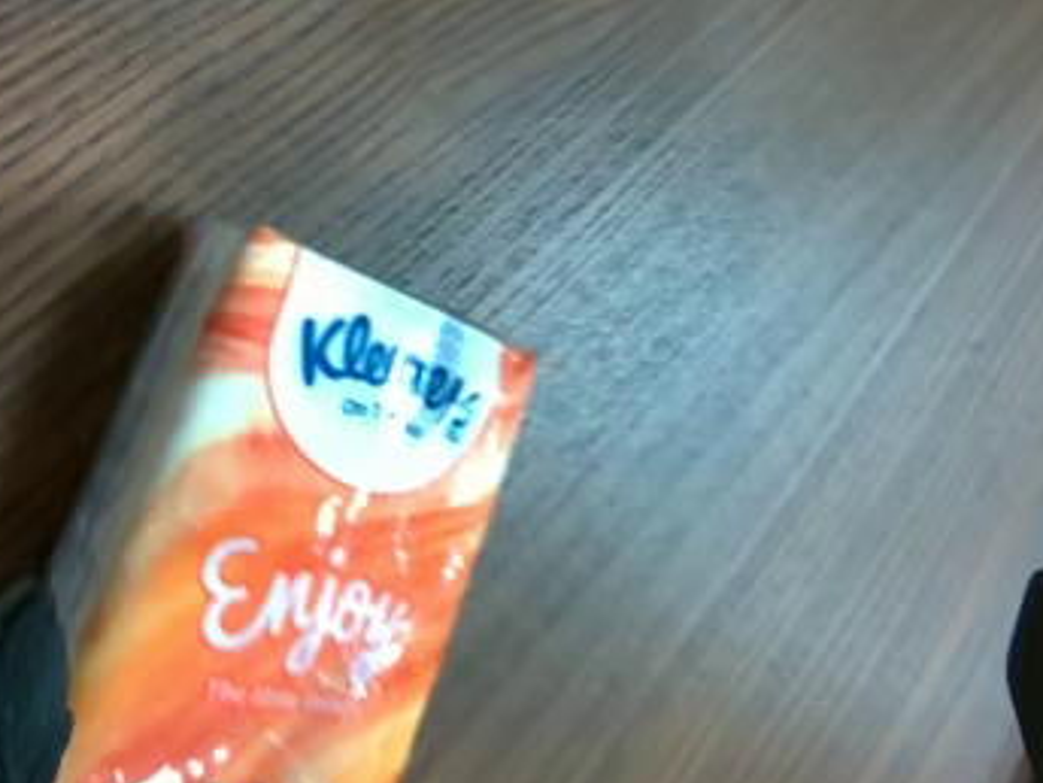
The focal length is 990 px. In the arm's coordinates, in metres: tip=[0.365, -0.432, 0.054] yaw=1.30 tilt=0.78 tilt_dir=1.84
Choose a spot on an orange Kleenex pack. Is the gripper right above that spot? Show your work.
Orange Kleenex pack: pixel (271, 544)
Going straight down, the gripper lands at: (347, 528)
Gap right in the image ≈ -0.009 m
Gap up in the image ≈ 0.000 m
Image right, in the arm's axes = (cos(yaw), sin(yaw)) = (cos(1.30), sin(1.30)) = (0.267, 0.964)
Image up, in the arm's axes = (-sin(yaw), cos(yaw)) = (-0.964, 0.267)
Move = gap right × image right + gap up × image up = -0.009 × (0.267, 0.964) + 0.000 × (-0.964, 0.267) = (-0.002, -0.009) m
Goal = tip + move = (0.365, -0.432) + (-0.002, -0.009) = (0.363, -0.441) m
Distance to move = √((-0.002)² + (-0.009)²) = 0.009 m
Lined up (within 0.02 m)? 0.009 < 0.02, so yes
